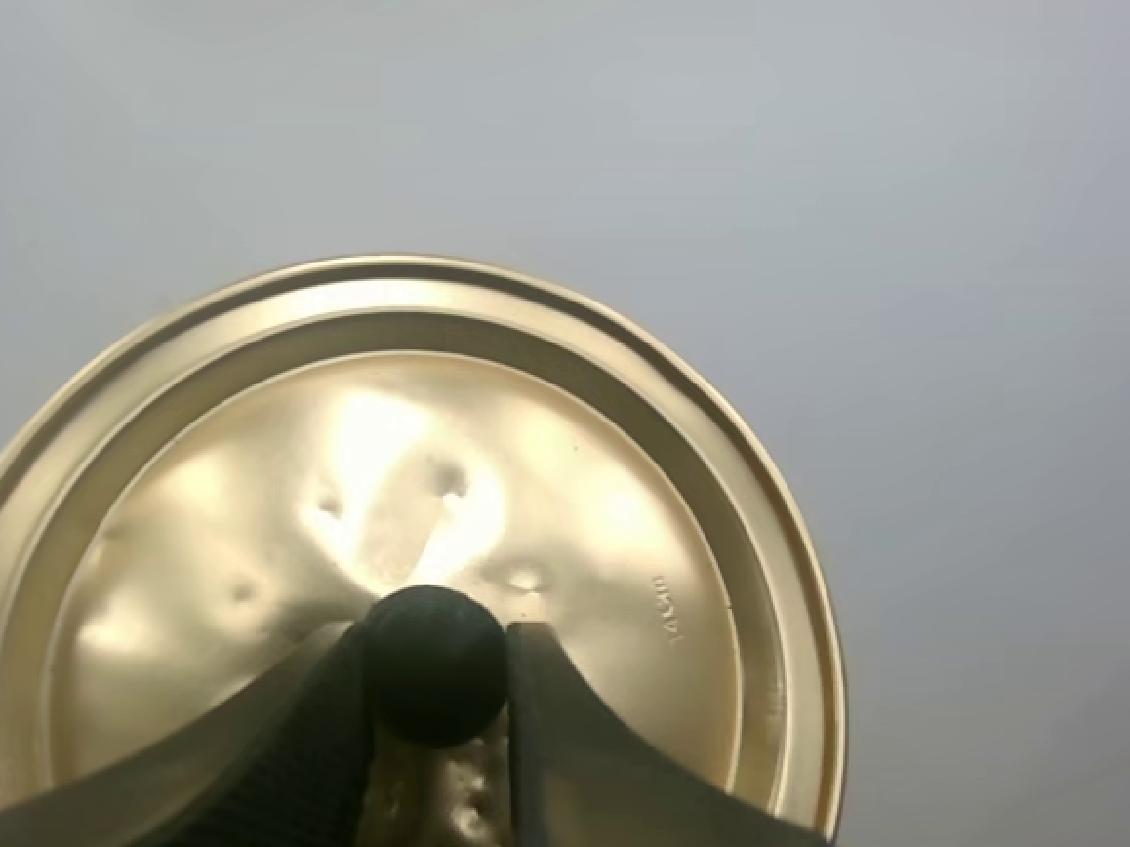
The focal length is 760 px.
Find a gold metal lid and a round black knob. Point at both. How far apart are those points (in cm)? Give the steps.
Gold metal lid: at (352, 430), depth ≈ 14.9 cm
Round black knob: at (434, 643), depth ≈ 12.2 cm
Difference across the image ≈ 4.0 cm
Depth difference = 14.9 - 12.2 = 2.7 cm
Distance = √(difference across the image² + depth difference²) = √(4.0² + 2.7²) = 4.8 cm
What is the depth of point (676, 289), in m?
0.368
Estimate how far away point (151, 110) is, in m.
0.348
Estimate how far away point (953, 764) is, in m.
0.399
